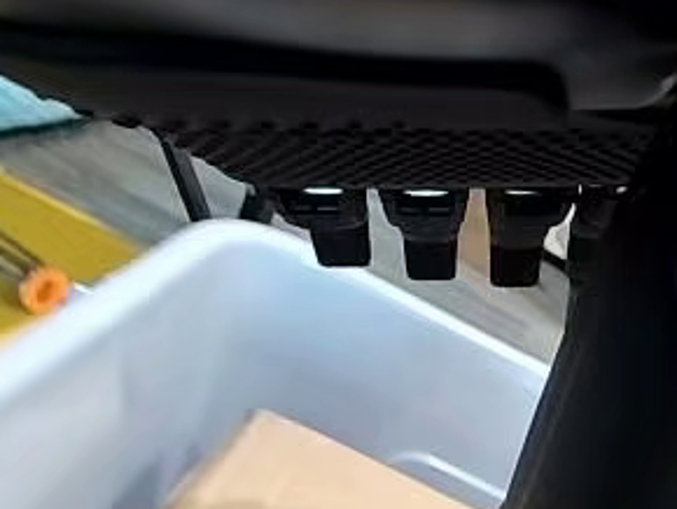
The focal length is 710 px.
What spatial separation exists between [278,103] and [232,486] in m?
0.298

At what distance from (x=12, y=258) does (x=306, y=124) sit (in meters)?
0.773

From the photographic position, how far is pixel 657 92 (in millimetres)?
58

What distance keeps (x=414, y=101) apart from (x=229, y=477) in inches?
12.04

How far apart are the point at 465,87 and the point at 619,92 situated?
0.013 meters

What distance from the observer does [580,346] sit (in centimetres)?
7.1

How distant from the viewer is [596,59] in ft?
0.184

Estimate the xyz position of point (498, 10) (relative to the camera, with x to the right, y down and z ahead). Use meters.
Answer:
(0.012, -0.019, 0.055)

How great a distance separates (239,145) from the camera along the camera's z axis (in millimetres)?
88

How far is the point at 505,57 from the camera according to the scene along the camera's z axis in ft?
0.189

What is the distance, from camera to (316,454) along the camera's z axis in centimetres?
37.9

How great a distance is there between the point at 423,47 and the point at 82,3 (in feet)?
0.085

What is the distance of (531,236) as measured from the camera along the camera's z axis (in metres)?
0.138

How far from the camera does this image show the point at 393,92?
6.3 centimetres

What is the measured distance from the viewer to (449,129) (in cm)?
7.5

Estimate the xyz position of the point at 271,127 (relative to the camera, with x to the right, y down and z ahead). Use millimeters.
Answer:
(-7, -13, 78)

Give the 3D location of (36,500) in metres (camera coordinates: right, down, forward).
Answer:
(-0.101, 0.084, 0.257)
